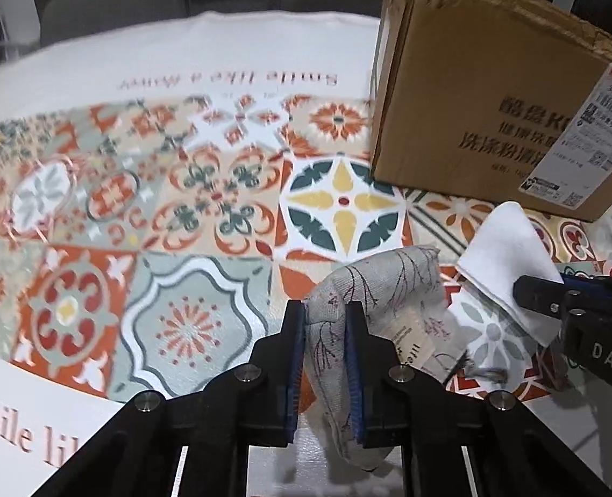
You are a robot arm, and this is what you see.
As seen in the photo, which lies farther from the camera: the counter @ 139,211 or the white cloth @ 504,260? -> The counter is more distant.
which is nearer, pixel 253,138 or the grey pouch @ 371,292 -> The grey pouch @ 371,292 sits closer.
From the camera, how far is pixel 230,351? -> The camera is 168 millimetres from pixel 230,351.
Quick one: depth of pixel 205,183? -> Its depth is about 233 millimetres.
